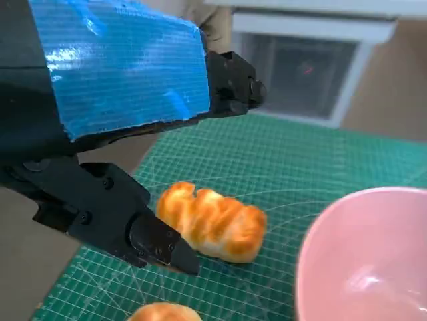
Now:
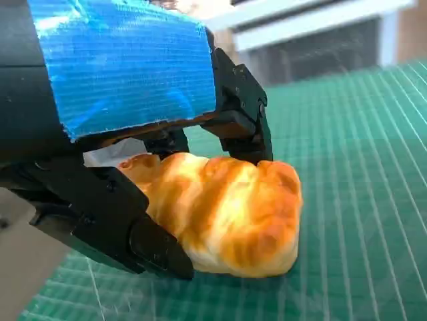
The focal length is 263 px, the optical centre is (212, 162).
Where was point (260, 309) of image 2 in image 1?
[228, 281]
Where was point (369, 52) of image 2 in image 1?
[340, 67]
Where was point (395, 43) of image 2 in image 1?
[361, 67]
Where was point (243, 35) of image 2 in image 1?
[240, 18]
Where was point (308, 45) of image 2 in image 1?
[294, 44]
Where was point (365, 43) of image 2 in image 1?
[339, 58]
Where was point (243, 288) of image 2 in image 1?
[220, 270]
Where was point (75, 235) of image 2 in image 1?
on the gripper
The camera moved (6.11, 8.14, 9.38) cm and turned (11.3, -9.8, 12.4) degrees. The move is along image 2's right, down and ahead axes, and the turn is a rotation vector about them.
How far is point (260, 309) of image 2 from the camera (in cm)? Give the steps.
In image 1: (228, 281)
Lens distortion: small
Without the rotation = (228, 281) rotated by (-11.3, 9.8, -12.4) degrees = (315, 343)
Parallax in x = 315 − 260 = 55 px
Pixels from centre = 315 − 212 = 103 px
Depth = (focal length × move right − pixels from centre × move ahead) ÷ parallax = (263 × 6.11 − 103 × 9.38) ÷ 55 = (1606.93 − 966.14) ÷ 55 = 640.79 ÷ 55 = 11.7 cm
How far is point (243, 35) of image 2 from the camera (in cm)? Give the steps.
In image 1: (240, 18)
Lens distortion: small
Without the rotation = (240, 18) rotated by (-11.3, 9.8, -12.4) degrees = (257, 70)
Parallax in y = 70 − 35 = 35 px
Pixels from centre = 70 − 162 = -92 px
Depth = (focal length × move down − pixels from centre × move ahead) ÷ parallax = (263 × 8.14 − (-92) × 9.38) ÷ 35 = (2140.82 − (-862.96)) ÷ 35 = 3003.78 ÷ 35 = 85.8 cm
